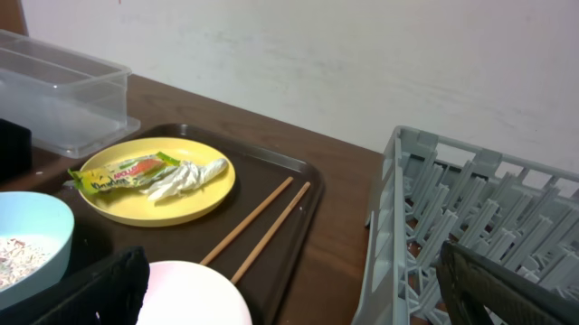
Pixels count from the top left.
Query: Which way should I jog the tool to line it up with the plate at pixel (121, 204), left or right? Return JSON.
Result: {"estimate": "left"}
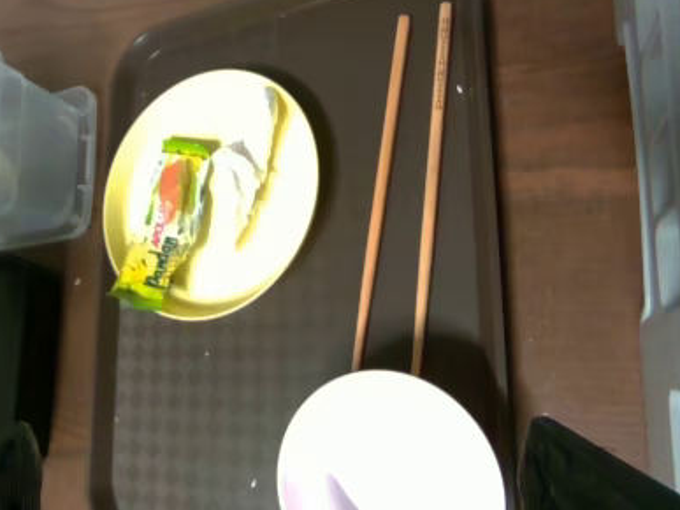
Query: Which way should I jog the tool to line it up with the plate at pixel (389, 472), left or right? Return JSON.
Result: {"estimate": "right"}
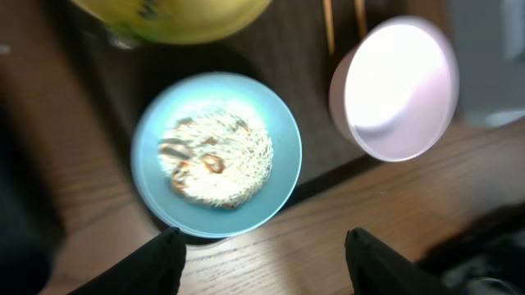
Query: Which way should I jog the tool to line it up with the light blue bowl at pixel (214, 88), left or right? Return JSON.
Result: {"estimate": "left"}
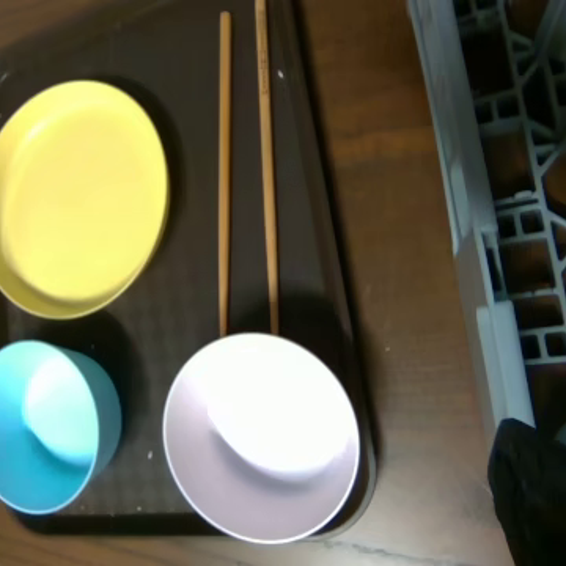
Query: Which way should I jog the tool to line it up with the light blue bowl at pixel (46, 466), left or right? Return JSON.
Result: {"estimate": "left"}
